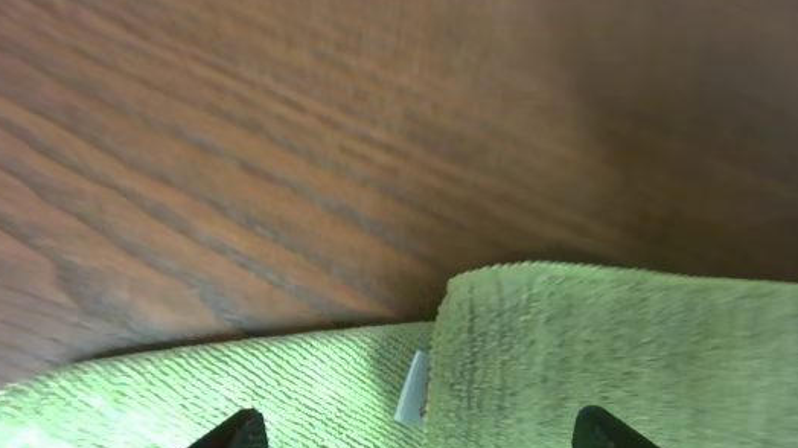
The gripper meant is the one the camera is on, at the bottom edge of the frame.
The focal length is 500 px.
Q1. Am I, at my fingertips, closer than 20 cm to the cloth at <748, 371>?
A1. Yep.

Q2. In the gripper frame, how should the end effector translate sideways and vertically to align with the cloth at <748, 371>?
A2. 11.2 cm to the right and 3.0 cm down.

